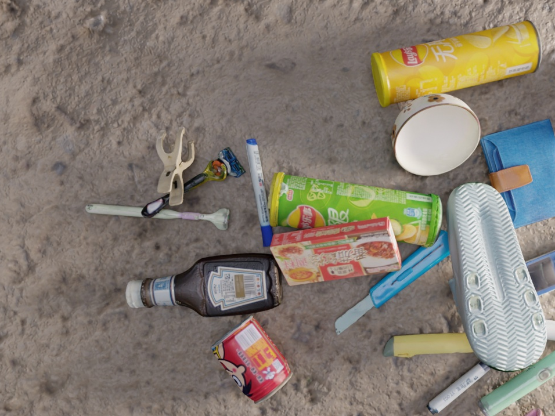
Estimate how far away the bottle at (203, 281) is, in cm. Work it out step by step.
Edges: (125, 292), (281, 281)
Actual span across the view ≈ 20.4 cm
Span in pixels = √((281 - 125)² + (292 - 281)²) = 156 px
Focal length ≈ 530 px
Distance from the camera = focal length · actual span / span in pixels = 530 · 20.4 / 156 = 69.3 cm
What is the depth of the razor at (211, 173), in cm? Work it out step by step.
Edges: (145, 217), (236, 157)
Actual span across the view ≈ 14.3 cm
Span in pixels = √((236 - 145)² + (217 - 157)²) = 109 px
Distance from the camera = focal length · actual span / span in pixels = 530 · 14.3 / 109 = 69.5 cm
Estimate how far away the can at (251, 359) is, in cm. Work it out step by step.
Edges: (229, 331), (277, 391)
Actual span across the view ≈ 9.8 cm
Span in pixels = √((277 - 229)² + (391 - 331)²) = 77 px
Distance from the camera = focal length · actual span / span in pixels = 530 · 9.8 / 77 = 67.5 cm
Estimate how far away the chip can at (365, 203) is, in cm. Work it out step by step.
Edges: (269, 198), (442, 221)
Actual span across the view ≈ 22.6 cm
Span in pixels = √((442 - 269)² + (221 - 198)²) = 175 px
Distance from the camera = focal length · actual span / span in pixels = 530 · 22.6 / 175 = 68.4 cm
